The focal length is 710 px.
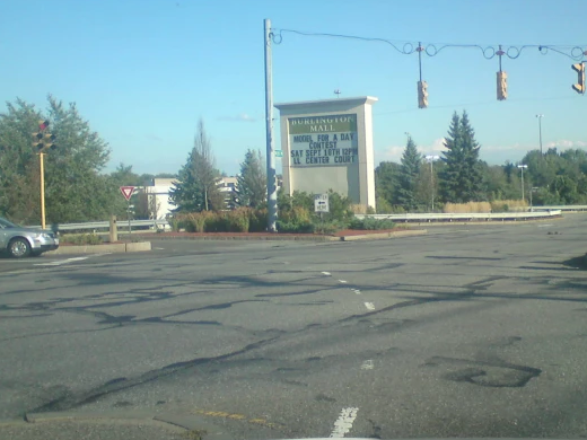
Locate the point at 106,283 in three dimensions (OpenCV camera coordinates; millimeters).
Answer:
(-4151, 1410, 16093)

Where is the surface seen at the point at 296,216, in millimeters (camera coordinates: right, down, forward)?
(163, -220, 38056)

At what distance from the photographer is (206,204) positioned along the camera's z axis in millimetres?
65037

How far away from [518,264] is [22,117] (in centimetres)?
4182

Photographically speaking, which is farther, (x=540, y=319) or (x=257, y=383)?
(x=540, y=319)

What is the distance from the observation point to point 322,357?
827 cm

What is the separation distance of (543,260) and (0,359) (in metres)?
15.3

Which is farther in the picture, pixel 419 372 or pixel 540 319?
pixel 540 319

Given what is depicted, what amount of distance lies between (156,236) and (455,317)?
31152 millimetres

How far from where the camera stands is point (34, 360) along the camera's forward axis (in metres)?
8.54

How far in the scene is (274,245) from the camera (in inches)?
1221

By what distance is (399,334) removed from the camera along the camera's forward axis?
9430 mm

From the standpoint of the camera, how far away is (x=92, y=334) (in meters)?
10.0

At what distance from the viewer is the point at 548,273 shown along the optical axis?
1622 cm

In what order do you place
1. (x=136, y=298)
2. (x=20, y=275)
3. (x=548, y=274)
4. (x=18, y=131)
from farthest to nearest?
(x=18, y=131)
(x=20, y=275)
(x=548, y=274)
(x=136, y=298)

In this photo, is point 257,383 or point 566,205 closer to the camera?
point 257,383

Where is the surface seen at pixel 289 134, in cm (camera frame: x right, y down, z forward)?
(-25, -551, 4548)

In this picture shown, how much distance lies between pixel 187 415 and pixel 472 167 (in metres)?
70.6

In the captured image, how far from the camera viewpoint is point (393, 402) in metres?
6.39

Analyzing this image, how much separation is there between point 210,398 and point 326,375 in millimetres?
1319

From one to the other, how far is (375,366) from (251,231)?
1251 inches

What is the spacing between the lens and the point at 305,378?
736cm

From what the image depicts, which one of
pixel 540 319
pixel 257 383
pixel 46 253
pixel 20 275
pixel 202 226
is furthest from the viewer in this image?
pixel 202 226
